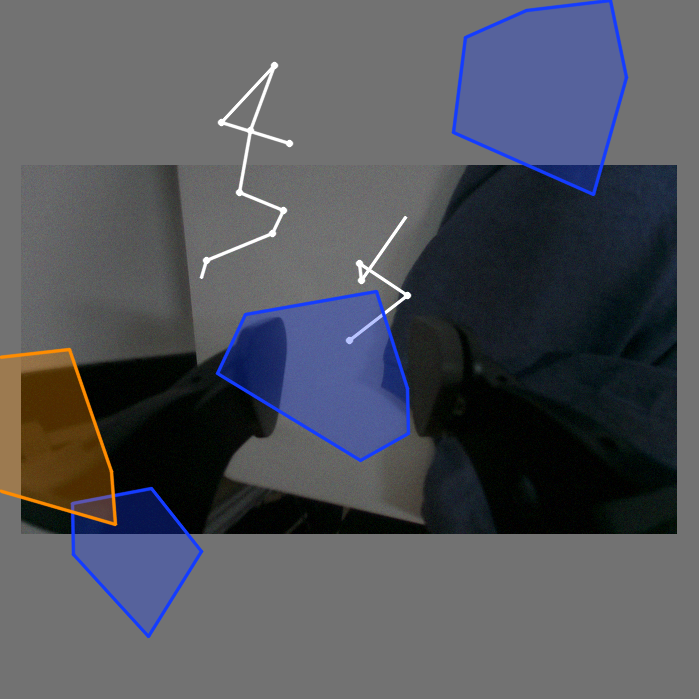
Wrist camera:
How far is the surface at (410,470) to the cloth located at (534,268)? 18.4 centimeters.
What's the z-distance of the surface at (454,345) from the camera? 8.1 centimeters.
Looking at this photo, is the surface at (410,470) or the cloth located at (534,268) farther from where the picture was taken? The surface at (410,470).
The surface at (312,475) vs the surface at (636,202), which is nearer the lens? The surface at (636,202).
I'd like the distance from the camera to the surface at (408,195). 22.8 centimeters.
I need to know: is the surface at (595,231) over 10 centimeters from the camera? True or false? True.
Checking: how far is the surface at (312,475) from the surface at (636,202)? 32.7 centimeters.
